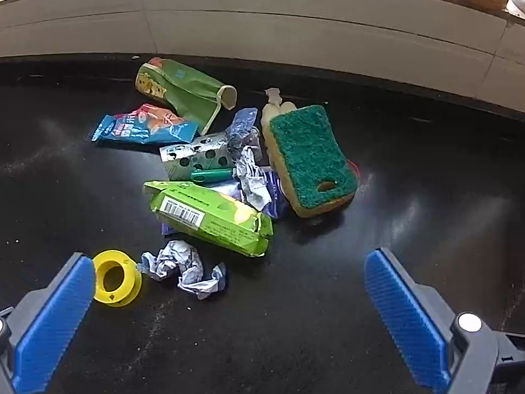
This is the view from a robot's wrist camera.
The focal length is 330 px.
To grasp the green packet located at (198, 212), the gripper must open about 47 millimeters.
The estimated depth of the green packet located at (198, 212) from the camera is 293 millimeters.
